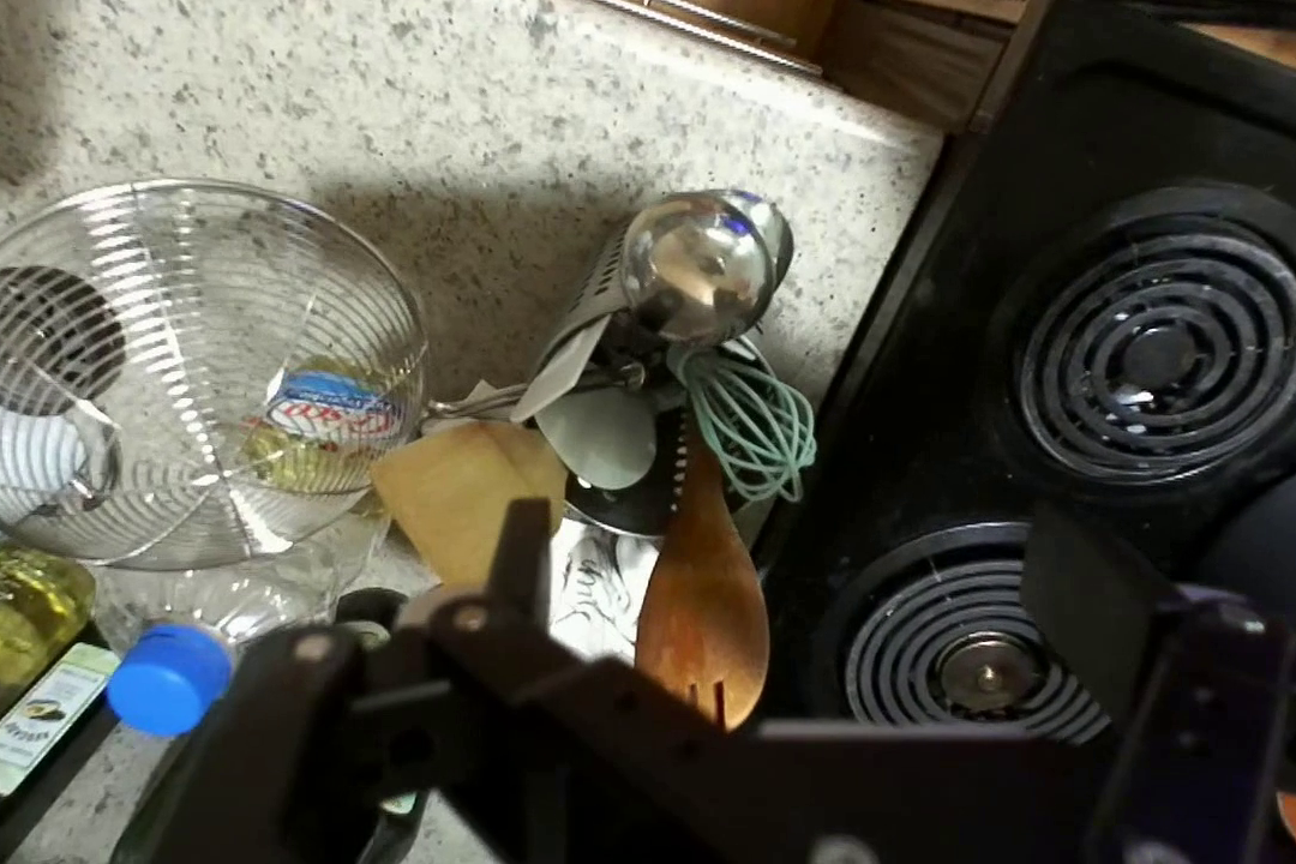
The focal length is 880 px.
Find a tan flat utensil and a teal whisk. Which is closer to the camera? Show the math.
Tan flat utensil: at (471, 492), depth ≈ 32.9 cm
Teal whisk: at (753, 413), depth ≈ 36.3 cm
Depths: 32.9 < 36.3
Closer to the camera: tan flat utensil
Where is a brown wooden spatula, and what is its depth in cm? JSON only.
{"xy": [703, 587], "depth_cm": 38.0}
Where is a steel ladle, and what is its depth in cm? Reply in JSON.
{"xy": [703, 263], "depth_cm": 31.9}
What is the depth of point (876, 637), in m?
0.587
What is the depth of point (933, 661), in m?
0.593
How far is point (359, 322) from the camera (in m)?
0.293
